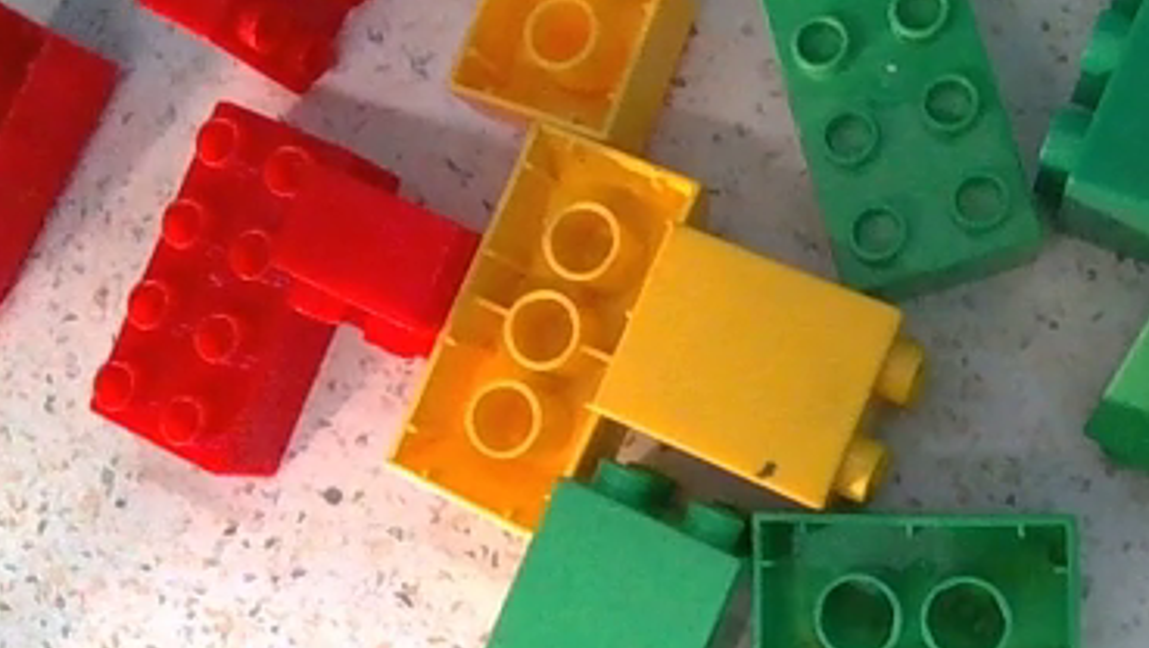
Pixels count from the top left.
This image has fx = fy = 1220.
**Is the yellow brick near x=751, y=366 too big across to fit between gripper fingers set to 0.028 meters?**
yes

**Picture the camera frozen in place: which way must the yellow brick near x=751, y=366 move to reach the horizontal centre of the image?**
left

